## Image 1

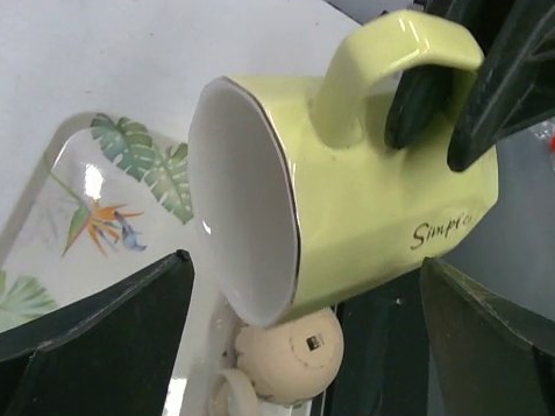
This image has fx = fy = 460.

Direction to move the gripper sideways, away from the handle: left.
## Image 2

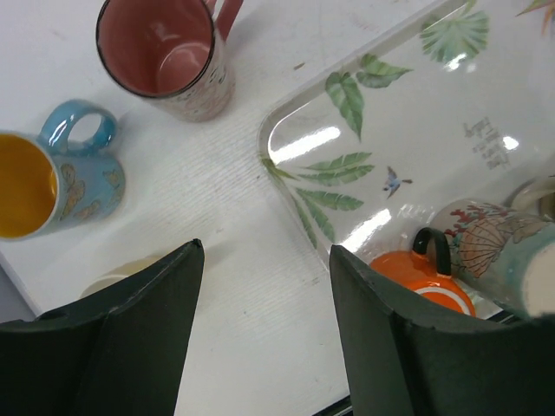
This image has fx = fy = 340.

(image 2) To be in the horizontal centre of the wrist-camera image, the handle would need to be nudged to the right.
